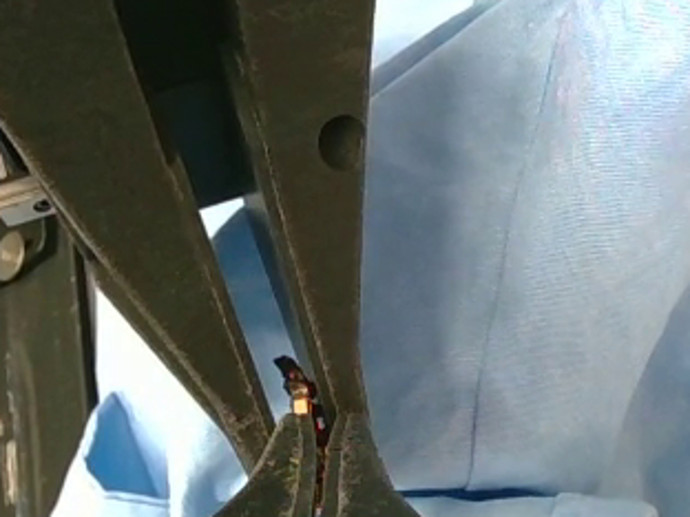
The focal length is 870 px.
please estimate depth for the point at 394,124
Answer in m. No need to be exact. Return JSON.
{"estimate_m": 0.20}
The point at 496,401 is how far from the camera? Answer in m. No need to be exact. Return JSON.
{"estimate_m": 0.19}
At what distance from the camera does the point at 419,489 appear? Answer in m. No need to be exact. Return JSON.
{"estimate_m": 0.19}
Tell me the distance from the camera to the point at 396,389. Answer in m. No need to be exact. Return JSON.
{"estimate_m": 0.19}
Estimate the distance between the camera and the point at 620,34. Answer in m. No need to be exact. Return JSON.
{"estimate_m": 0.17}
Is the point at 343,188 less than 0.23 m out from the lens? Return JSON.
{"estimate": true}
